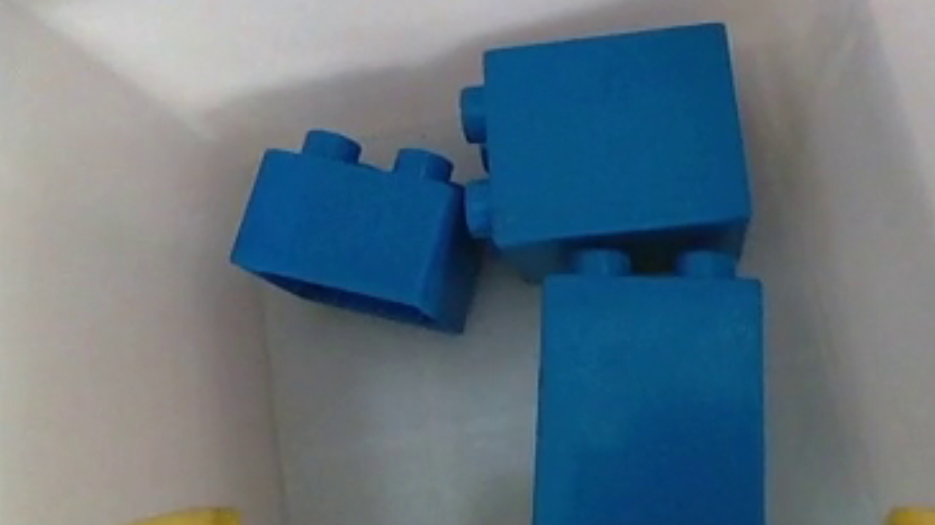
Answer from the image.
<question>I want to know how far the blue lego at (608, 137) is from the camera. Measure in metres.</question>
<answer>0.151 m.</answer>
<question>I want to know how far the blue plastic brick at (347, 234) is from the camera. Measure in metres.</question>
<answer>0.154 m.</answer>
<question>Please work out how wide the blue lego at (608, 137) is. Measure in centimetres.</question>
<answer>It's about 3.8 cm across.</answer>
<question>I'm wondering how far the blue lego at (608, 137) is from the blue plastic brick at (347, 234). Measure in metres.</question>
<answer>0.043 m</answer>
